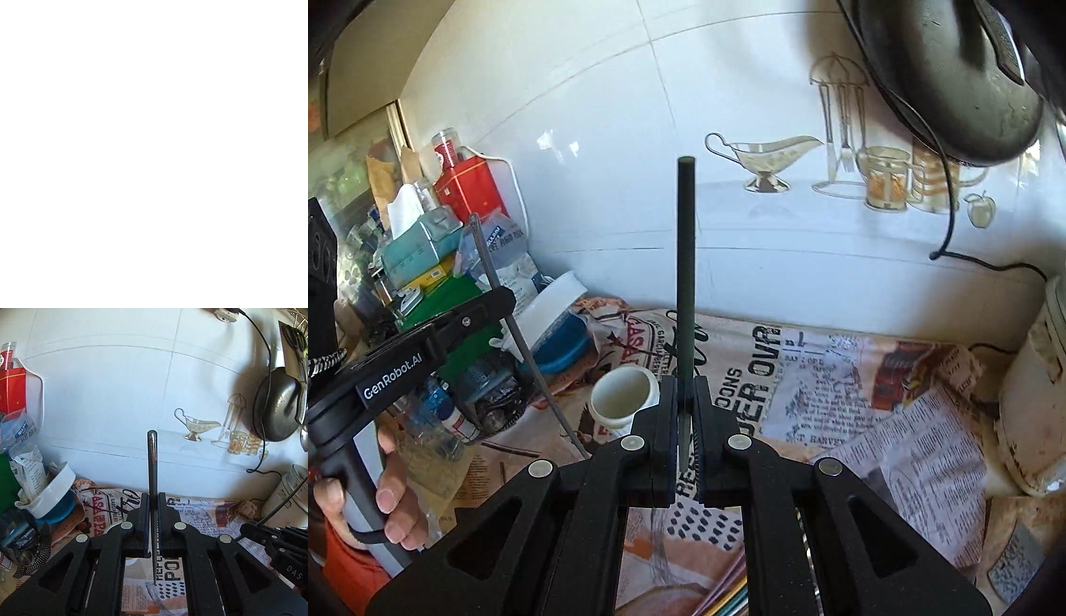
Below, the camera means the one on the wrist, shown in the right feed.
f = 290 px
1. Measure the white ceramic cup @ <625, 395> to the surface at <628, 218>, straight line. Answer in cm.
About 26.0 centimetres apart.
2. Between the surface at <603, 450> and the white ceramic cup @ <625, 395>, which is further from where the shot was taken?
The white ceramic cup @ <625, 395> is deeper.
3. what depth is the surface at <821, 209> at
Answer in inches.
About 11.7 inches from the camera.
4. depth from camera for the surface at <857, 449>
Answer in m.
Its depth is about 0.291 metres.
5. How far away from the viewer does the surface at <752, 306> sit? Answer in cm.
Somewhere near 44.0 centimetres.
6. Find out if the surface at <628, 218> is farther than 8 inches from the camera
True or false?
True.
